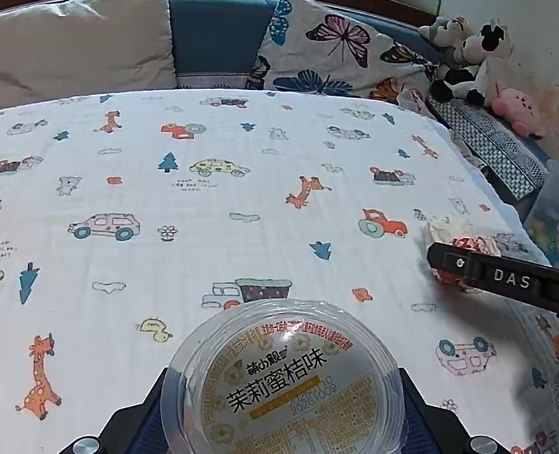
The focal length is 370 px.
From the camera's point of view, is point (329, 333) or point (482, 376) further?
point (482, 376)

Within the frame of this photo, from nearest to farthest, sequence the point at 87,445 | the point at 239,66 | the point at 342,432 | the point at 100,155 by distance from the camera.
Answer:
the point at 87,445 < the point at 342,432 < the point at 100,155 < the point at 239,66

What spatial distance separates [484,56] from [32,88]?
1409mm

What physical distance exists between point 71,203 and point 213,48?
3.119 ft

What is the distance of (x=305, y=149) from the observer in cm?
37.6

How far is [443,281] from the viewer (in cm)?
26.2

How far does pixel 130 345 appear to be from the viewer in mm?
186

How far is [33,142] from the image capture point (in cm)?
32.0

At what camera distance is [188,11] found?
3.171 feet

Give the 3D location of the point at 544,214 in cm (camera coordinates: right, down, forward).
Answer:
(68.2, -5.9, 78.0)

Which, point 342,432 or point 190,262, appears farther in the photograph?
point 190,262

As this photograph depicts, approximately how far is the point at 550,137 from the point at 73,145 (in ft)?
4.326

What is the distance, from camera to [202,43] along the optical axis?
3.373ft

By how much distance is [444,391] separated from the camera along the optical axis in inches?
7.69

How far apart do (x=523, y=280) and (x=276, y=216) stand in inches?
7.20

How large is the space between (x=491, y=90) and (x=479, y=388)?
120.9 centimetres

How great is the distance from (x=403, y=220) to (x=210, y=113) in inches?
9.46

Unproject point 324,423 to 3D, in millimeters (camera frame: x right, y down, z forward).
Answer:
(13, 56, 95)

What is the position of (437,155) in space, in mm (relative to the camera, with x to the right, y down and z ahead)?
(201, -97, 439)

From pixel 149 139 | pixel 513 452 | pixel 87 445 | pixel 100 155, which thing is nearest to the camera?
pixel 87 445

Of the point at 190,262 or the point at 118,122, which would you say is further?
the point at 118,122

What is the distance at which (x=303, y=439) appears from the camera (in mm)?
93

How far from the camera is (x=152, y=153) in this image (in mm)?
326
